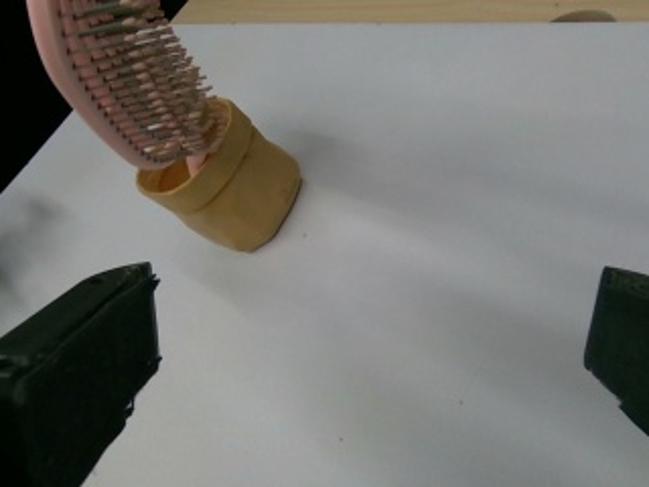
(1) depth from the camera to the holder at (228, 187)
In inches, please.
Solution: around 10 in
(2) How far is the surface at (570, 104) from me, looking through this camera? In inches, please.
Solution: around 10 in
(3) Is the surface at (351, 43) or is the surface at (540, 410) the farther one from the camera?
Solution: the surface at (351, 43)
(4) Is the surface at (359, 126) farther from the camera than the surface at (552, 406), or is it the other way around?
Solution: the surface at (359, 126)
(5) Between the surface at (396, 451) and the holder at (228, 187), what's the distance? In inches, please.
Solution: around 7 in
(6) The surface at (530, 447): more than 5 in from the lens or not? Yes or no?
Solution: yes
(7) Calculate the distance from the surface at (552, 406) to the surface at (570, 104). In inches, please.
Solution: around 7 in
